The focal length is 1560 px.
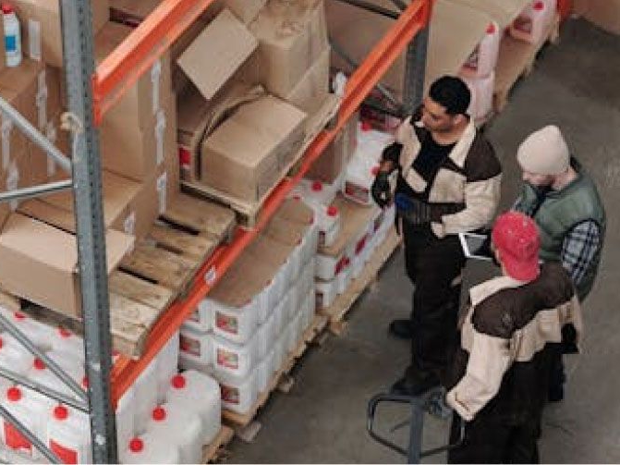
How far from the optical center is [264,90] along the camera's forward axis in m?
7.40

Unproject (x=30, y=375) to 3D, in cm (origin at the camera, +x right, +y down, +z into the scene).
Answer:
(-131, 67, 730)

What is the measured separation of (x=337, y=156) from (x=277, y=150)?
137cm

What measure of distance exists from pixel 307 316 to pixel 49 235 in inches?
97.0

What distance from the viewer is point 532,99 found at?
1074cm

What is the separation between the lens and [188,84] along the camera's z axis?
7133mm

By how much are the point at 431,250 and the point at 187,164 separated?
5.15 ft

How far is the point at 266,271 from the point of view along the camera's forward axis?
7.93 meters

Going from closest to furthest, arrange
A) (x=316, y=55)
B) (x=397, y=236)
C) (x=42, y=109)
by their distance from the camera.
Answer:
(x=42, y=109) → (x=316, y=55) → (x=397, y=236)

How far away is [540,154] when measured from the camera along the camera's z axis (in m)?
7.40

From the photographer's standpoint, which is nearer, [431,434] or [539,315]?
[539,315]

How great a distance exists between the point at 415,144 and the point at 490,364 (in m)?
1.36

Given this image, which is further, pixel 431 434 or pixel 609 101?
pixel 609 101

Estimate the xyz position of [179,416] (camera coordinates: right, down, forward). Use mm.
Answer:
(-647, 913, 7733)

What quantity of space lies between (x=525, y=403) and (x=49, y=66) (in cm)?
275

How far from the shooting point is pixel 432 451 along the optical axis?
25.3ft

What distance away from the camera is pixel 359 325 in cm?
902

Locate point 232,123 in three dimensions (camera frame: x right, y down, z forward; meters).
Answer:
(-0.36, -0.50, 7.19)

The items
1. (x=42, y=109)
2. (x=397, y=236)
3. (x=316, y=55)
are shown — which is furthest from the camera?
(x=397, y=236)

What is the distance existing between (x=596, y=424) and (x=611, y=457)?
0.76 feet

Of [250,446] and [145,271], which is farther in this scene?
[250,446]

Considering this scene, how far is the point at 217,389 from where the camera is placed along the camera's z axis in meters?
7.90

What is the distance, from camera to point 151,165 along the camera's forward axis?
266 inches
